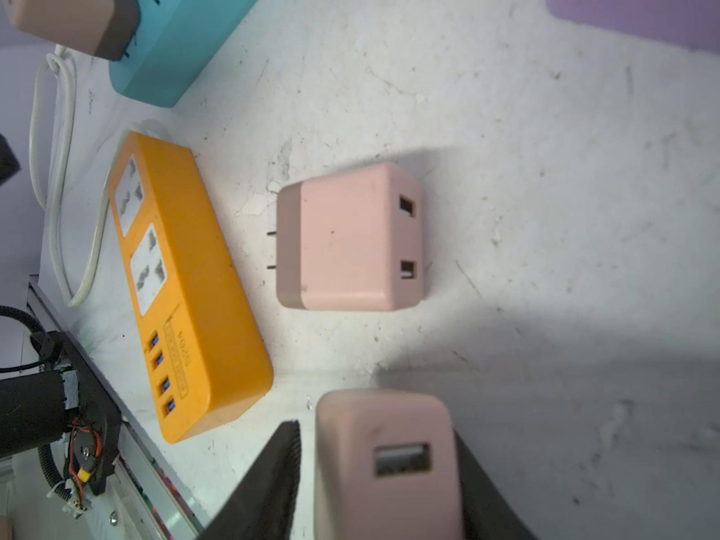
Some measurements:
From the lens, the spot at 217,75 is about 18 cm away.
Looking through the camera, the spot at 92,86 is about 33 cm away.
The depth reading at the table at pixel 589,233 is 8 cm.
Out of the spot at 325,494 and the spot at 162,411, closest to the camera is the spot at 325,494.
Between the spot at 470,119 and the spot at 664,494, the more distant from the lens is the spot at 470,119.
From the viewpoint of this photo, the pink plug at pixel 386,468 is 7 cm away.
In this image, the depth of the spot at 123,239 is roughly 18 cm.
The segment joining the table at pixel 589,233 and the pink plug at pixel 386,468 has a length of 7 cm.
